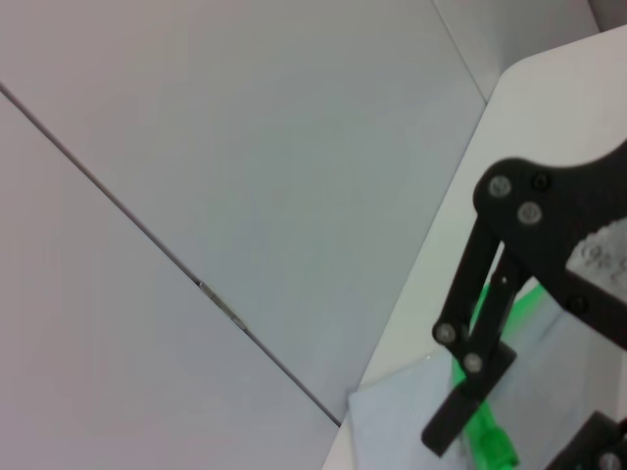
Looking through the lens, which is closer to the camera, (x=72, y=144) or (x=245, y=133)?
(x=72, y=144)

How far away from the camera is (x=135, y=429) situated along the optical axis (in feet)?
1.093

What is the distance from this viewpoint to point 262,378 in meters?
0.396

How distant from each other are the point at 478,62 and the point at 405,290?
261 millimetres

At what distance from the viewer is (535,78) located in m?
0.594

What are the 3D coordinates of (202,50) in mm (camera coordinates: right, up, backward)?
(-65, 116, -371)

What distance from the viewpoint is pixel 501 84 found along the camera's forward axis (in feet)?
2.061

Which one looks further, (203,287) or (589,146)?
(589,146)

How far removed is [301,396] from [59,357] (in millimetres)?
172

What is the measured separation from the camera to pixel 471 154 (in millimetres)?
573

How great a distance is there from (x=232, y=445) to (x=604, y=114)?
391mm

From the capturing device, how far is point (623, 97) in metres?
0.495

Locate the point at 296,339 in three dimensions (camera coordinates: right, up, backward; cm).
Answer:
(-0.7, -7.2, -41.8)

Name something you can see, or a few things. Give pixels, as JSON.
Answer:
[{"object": "zipper", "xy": [487, 431]}]

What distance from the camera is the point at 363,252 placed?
1.550 ft

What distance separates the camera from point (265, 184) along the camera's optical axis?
404 mm

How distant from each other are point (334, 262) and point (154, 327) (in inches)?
6.09

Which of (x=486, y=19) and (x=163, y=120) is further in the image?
(x=486, y=19)
